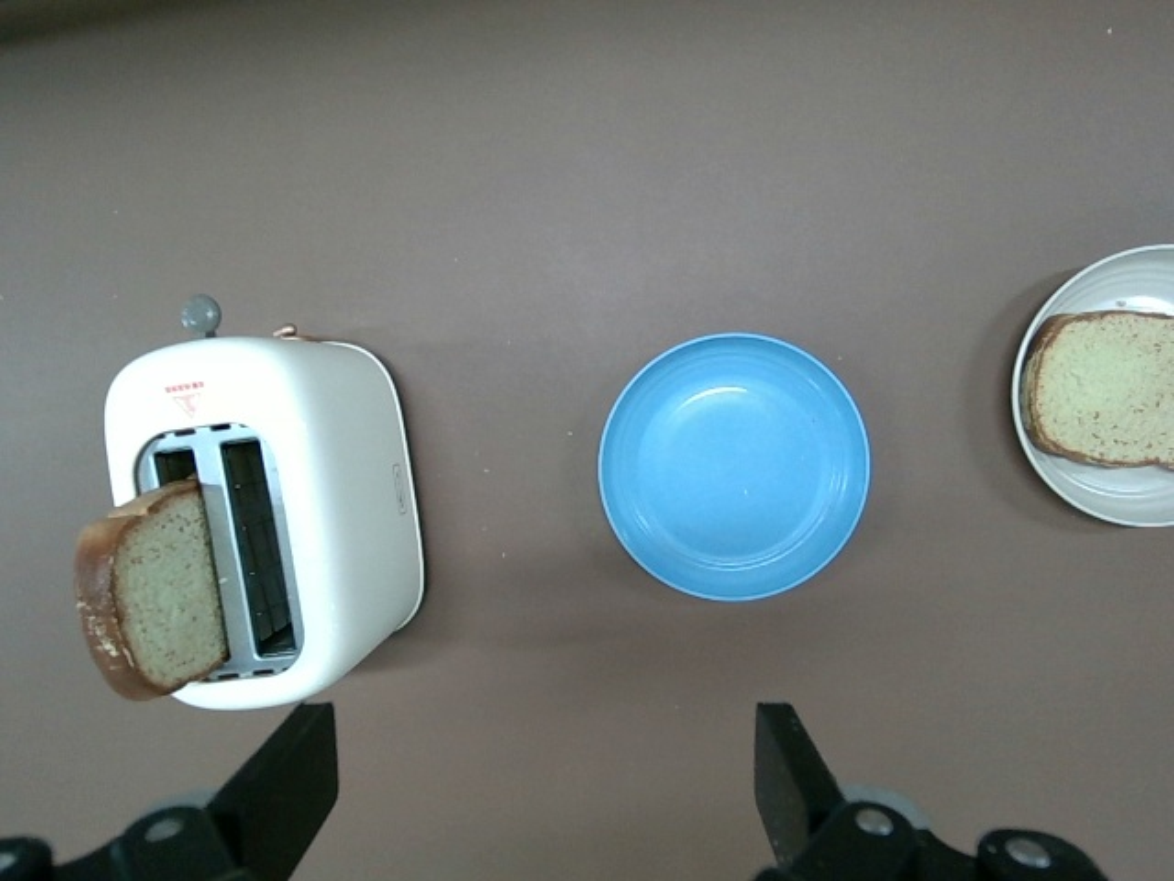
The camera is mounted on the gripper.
Q1. What is wider in real life, the bread slice seen at (143, 573) or the blue plate seen at (736, 441)?
A1. blue plate

Q2. to bring the bread slice seen at (143, 573) to the blue plate seen at (736, 441), closer to camera or farther from camera?
A2. farther

Q3. On the screen, to get to the bread slice seen at (143, 573), which vertical direction does the toaster seen at (283, 421) need to take?
A3. down

Q4. The spot occupied by the blue plate seen at (736, 441) is where the toaster seen at (283, 421) needs to end up; what move in the camera's left/right, up/down and forward/back directions gets it there? Answer in cm.
A4. 28.4 to the right, then 1.0 down, then 13.2 forward

Q5. Moving the blue plate seen at (736, 441) toward the bread slice seen at (143, 573): is that a move to the left or to the right in this view?
A5. left

